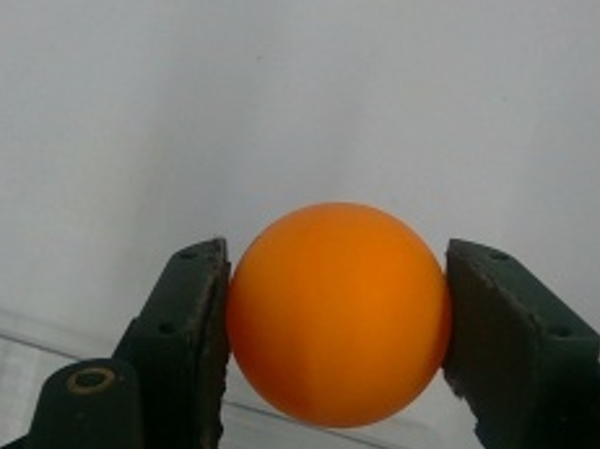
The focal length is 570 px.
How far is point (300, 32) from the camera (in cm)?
29.8
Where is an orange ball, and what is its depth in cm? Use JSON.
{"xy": [338, 291], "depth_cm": 7.7}
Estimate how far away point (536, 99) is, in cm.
27.1
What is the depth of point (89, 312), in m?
0.30
